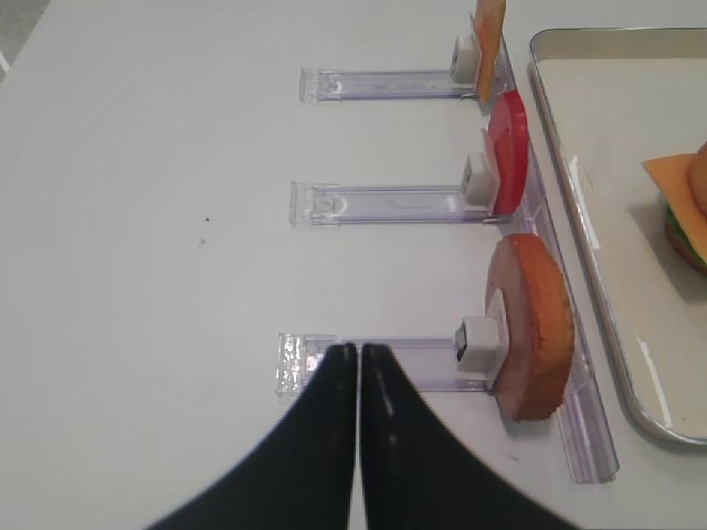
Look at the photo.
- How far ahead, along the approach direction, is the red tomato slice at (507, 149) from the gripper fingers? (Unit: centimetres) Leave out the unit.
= 23.9
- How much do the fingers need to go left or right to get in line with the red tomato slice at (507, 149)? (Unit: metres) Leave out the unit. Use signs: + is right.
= 0.099
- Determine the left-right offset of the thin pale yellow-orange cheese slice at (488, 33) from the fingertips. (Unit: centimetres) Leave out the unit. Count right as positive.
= 10.4
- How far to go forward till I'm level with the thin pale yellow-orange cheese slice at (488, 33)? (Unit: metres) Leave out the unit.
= 0.339
